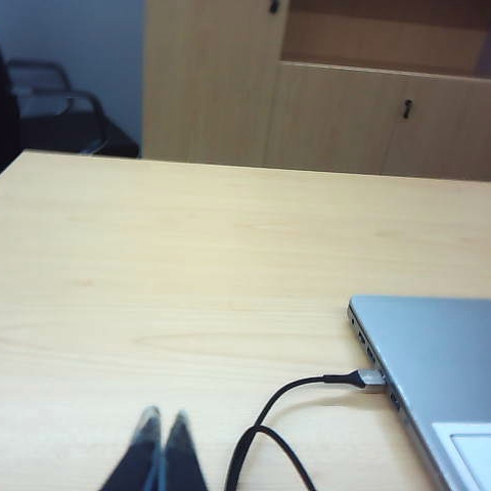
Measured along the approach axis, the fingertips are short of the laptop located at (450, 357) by 7.3 in.
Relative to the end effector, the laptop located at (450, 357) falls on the right.
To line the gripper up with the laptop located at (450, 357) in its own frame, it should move 6.9 in to the right and 5.8 in down.
